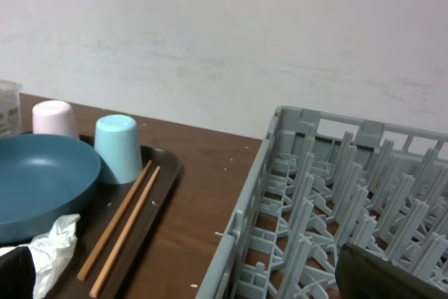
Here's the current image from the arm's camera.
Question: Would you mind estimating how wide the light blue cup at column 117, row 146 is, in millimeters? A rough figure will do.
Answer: 61

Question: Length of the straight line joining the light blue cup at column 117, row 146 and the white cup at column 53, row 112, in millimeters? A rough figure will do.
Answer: 122

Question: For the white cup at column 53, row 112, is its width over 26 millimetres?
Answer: Yep

